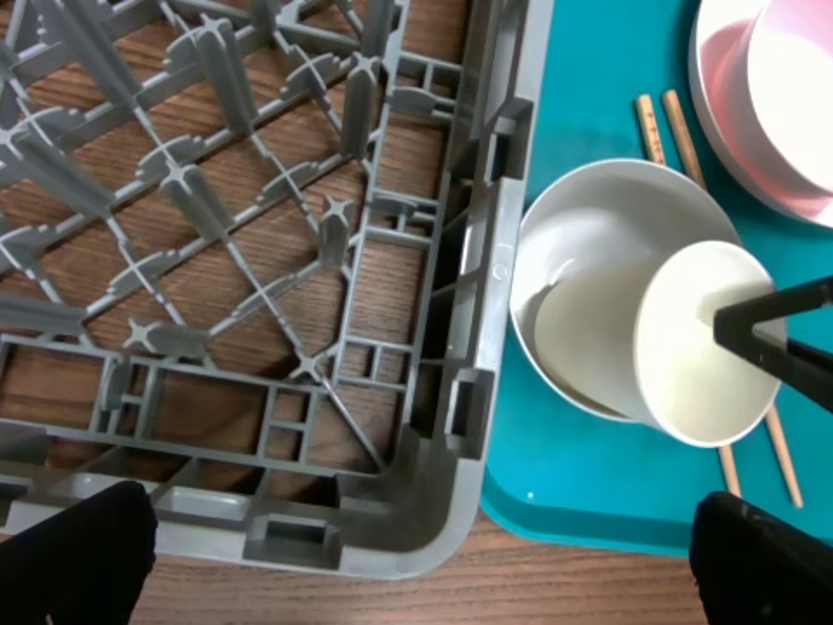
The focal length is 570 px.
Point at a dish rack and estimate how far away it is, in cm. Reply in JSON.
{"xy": [108, 349], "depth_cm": 25.4}
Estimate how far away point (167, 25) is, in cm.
27.4
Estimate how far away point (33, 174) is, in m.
0.192
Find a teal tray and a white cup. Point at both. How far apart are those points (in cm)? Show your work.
Teal tray: at (594, 485), depth: about 29.0 cm
White cup: at (634, 355), depth: about 20.6 cm
Gap in the image plane: about 7.4 cm
Depth gap = 29.0 - 20.6 = 8.4 cm
Straight-line distance = sqrt(gap in the image plane^2 + depth gap^2) = sqrt(7.4^2 + 8.4^2) = 11.2 cm
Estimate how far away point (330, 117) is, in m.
0.276
